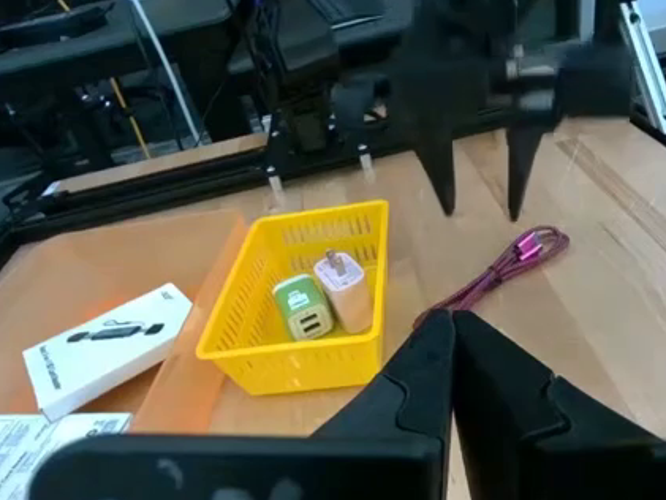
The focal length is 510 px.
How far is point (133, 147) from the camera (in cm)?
245.7
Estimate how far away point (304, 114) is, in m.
0.563
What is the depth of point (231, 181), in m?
0.599
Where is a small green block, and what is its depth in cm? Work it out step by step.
Pixel: (301, 307)
Opposite edges: (283, 317), (327, 298)
Size in pixels = sqrt((327 - 283)^2 + (317 - 298)^2) = 48 px
True size: about 3.3 cm
Distance from the camera = focal length * true size / size in pixels = 510 * 3.3 / 48 = 35.1 cm
